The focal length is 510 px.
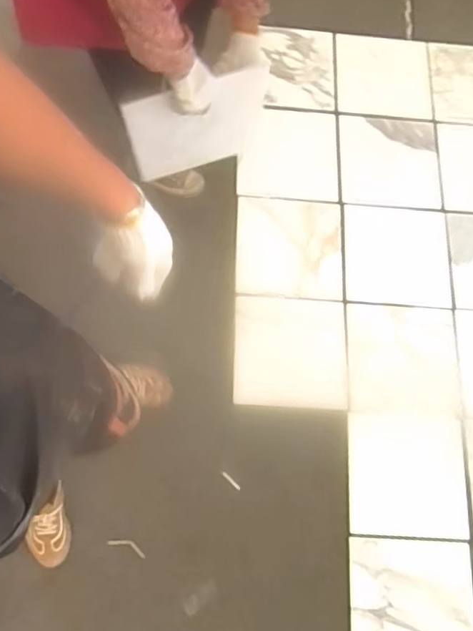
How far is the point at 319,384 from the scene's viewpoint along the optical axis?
4.405 feet

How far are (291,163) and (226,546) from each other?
1.074 meters

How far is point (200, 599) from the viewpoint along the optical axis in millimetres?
1152

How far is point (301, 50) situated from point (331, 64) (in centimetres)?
10.1

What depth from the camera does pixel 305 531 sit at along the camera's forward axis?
46.87 inches

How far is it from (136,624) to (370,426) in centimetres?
77.5

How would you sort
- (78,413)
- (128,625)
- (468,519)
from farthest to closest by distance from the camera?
(468,519), (128,625), (78,413)

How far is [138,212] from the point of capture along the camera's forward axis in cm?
52.1

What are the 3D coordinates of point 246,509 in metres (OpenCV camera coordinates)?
(0.024, 0.484, 1.216)

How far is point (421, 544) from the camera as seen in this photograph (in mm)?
1201

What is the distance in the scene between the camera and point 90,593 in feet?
3.755

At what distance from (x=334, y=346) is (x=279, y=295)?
0.674 feet

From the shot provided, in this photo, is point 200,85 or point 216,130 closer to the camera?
point 200,85

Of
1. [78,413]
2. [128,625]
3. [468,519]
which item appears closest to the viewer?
[78,413]

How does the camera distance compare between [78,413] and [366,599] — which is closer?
[78,413]

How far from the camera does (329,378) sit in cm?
134.6

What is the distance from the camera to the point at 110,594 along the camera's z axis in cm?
114.7

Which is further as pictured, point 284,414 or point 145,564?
point 284,414

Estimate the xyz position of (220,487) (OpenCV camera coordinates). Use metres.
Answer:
(-0.041, 0.434, 1.234)

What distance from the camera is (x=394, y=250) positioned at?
1.478m

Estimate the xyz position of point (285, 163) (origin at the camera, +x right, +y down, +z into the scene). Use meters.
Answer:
(0.137, -0.432, 1.534)

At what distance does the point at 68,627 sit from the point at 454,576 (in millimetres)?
919

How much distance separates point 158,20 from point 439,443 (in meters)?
1.144
